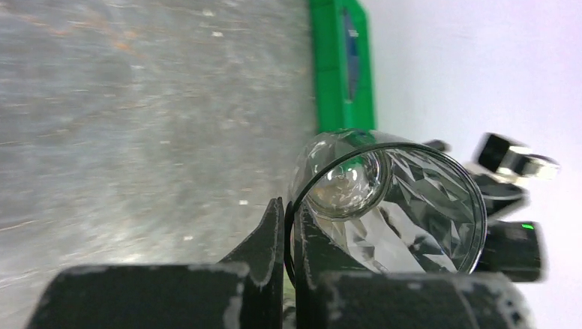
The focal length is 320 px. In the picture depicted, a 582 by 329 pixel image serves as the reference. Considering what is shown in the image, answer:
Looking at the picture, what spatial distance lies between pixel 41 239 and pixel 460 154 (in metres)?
0.779

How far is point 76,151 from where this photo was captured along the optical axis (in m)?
0.232

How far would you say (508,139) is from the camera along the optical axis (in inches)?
14.53

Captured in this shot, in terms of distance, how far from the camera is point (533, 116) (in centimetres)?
68.3

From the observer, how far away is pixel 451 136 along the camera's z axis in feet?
2.480

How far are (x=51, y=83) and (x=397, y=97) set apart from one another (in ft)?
2.432

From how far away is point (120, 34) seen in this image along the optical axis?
0.877ft

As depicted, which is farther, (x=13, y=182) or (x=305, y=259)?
(x=13, y=182)

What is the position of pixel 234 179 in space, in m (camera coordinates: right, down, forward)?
(-0.068, 0.018, 0.392)

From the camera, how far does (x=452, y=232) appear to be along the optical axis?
6.34 inches

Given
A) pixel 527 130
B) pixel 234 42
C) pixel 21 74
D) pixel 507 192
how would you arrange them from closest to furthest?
pixel 21 74 → pixel 507 192 → pixel 234 42 → pixel 527 130

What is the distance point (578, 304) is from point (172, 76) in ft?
2.847

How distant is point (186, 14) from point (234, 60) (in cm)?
8.4

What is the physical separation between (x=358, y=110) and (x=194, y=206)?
23.01 inches

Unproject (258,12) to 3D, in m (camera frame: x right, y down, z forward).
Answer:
(-0.047, -0.218, 0.462)

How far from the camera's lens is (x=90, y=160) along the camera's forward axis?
24.1 centimetres

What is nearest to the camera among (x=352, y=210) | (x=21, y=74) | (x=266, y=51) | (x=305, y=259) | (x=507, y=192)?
(x=305, y=259)

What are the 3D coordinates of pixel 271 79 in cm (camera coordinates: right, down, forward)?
(-2.9, -12.8, 48.6)

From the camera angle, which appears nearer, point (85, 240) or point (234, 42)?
point (85, 240)

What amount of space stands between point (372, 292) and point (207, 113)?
0.347 meters

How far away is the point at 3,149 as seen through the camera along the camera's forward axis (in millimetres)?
195

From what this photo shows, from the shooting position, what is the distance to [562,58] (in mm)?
660
